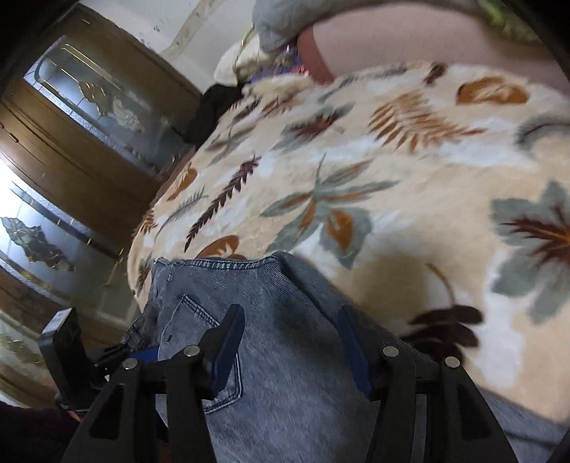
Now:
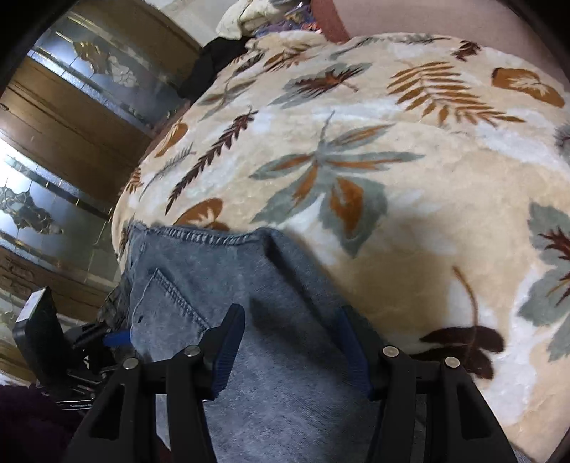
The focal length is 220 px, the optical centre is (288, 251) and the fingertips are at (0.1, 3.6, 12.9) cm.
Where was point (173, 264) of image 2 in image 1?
[200, 289]
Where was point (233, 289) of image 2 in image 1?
[256, 302]
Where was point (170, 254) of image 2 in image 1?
[197, 281]
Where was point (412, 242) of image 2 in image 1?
[393, 250]
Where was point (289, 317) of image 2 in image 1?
[302, 318]
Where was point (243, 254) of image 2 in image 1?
[263, 273]
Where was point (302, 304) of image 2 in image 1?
[312, 307]
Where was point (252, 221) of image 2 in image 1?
[265, 251]
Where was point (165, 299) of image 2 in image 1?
[194, 319]
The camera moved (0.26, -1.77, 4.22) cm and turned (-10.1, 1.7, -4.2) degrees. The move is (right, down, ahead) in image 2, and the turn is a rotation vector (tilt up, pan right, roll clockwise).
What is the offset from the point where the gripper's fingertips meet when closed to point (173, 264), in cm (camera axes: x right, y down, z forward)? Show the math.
Same point in image 1: (200, 289)
Lens distortion: too large to triangulate
Depth by eye ≈ 19.1 cm
Right of the camera ≈ -11.2 cm
Down from the camera ≈ 1.3 cm
From the fingertips = (right, down, depth) - fingertips = (-11.2, 1.3, 19.1) - (0.1, 3.6, 12.9) = (-11.3, -2.3, 6.2) cm
Between the fingers? no
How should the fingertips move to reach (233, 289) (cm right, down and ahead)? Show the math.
Same point in image 1: (256, 302)
Lens distortion: small
Without the rotation = (256, 302) rotated by (10.1, -1.7, 4.2) degrees = (248, 260)
Parallax in y = 260 - 289 = -29 px
Pixels from centre = 260 - 251 = 9 px
Depth = (focal length * move down - pixels from centre * move ahead) / parallax = (220 * (-1.77) - 9 * 4.22) / (-29) = (-389.4 - 37.98) / (-29) = -427.38 / (-29) = 14.7 cm
Right of the camera = (x - centre x) * depth / focal length = (233 - 288) * 14.7 / 220 = -3.7 cm
Down from the camera = (y - centre y) * depth / focal length = (289 - 251) * 14.7 / 220 = 2.5 cm
From the fingertips = (right, down, depth) - fingertips = (-3.7, 2.5, 14.7) - (0.1, 3.6, 12.9) = (-3.8, -1.1, 1.8) cm
Between the fingers? no
